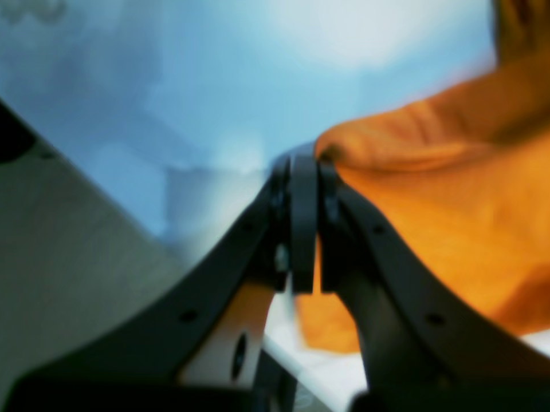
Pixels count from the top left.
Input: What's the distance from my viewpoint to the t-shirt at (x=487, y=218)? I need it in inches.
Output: 5.5 in or so.
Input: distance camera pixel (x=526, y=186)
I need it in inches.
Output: It's 5.4 in away.
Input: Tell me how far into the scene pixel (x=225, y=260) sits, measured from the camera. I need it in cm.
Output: Roughly 7.5 cm from the viewpoint.
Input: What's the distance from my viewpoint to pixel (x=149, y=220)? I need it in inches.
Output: That's 7.6 in.
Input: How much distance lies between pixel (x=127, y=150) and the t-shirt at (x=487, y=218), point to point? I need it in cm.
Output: I'd say 19.5 cm.
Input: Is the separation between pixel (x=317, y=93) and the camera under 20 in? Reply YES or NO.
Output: YES.
